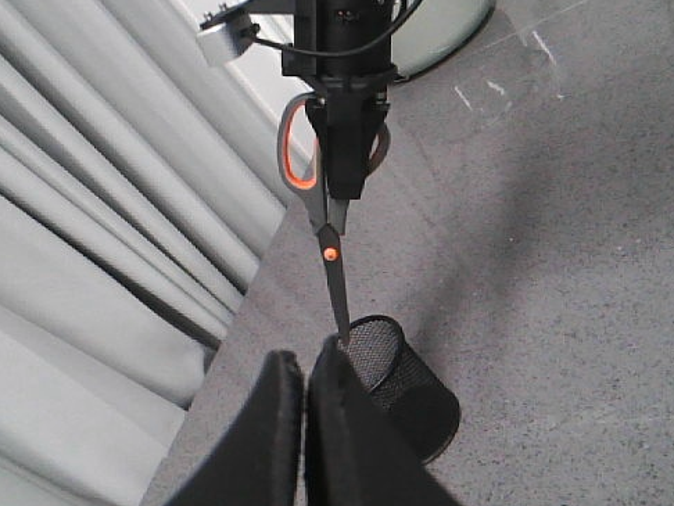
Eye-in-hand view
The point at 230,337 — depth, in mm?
Estimated at 902 millimeters.

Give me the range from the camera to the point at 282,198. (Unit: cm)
Roughly 111.2 centimeters.

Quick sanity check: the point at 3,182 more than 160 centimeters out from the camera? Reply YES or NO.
NO.

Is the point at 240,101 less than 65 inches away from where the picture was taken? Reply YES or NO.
YES.

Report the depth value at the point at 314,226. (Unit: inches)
The camera is 19.8 inches from the point at 314,226.

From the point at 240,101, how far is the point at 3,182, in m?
It's about 0.449 meters.

